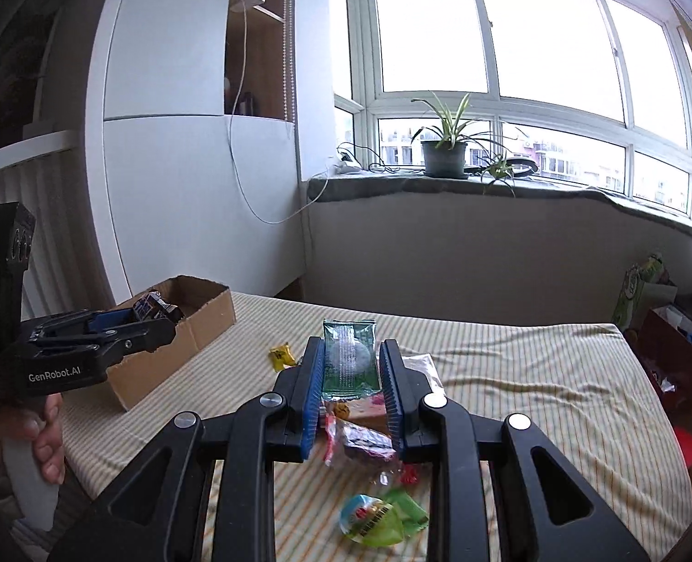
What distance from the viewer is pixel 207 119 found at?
1.600ft

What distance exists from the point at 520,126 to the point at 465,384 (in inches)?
57.75

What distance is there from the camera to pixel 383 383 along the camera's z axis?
101mm

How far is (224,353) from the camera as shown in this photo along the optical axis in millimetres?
368

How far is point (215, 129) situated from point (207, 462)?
25.59 inches

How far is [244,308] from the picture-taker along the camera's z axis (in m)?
0.486

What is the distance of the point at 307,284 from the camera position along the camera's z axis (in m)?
1.008

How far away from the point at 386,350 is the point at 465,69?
1.629 metres

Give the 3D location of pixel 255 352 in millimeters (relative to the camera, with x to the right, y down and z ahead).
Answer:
(-126, 99, 372)

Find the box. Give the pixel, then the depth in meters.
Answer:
(196,324), 0.354 meters

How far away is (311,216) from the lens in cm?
89.7

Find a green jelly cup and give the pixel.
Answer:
(375, 520)

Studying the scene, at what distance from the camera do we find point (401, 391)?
8.3 cm

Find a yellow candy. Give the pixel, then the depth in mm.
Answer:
(281,354), 353 mm

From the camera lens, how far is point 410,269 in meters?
0.826

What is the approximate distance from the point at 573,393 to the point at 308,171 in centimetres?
92.1

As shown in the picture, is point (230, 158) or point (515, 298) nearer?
point (230, 158)

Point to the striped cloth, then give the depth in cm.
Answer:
(531, 397), 25.0 cm

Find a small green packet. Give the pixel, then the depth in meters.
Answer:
(350, 358), 0.116 meters

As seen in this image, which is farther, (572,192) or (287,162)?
(287,162)

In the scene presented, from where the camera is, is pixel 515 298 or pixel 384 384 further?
pixel 515 298

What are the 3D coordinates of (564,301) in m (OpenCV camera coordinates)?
(0.667, 0.066, 0.674)
